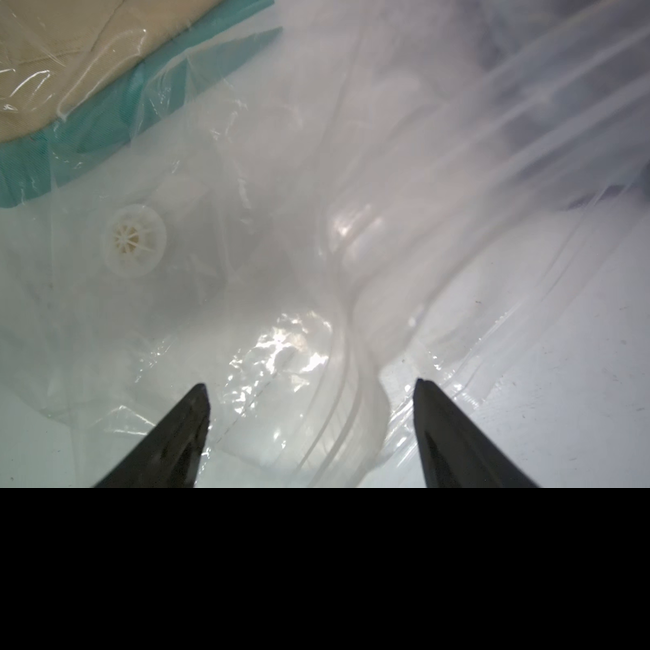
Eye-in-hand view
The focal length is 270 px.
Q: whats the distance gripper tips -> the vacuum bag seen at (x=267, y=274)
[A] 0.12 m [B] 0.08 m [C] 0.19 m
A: A
